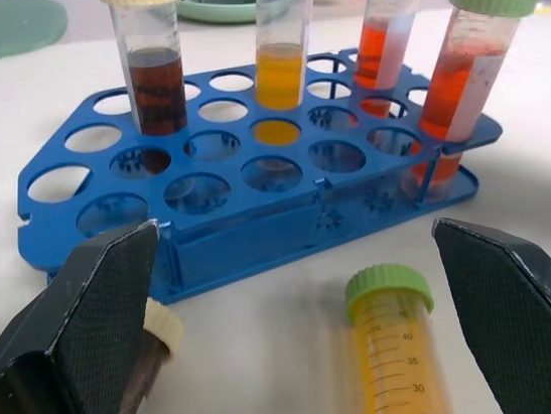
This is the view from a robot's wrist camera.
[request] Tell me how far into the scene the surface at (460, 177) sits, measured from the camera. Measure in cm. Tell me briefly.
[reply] The camera sees the surface at (460, 177) at a depth of 25.5 cm.
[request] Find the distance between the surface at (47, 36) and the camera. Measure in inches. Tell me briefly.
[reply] Looking through the camera, the surface at (47, 36) is about 16.4 in away.
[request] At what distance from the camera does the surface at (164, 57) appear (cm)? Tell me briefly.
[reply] The surface at (164, 57) is at a depth of 18.1 cm.
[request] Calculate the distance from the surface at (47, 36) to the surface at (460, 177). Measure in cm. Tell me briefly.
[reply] The straight-line distance between the surface at (47, 36) and the surface at (460, 177) is 43.1 cm.
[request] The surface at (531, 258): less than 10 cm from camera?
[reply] yes
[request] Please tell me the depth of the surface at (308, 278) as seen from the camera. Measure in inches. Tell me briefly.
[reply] The camera sees the surface at (308, 278) at a depth of 7.8 in.
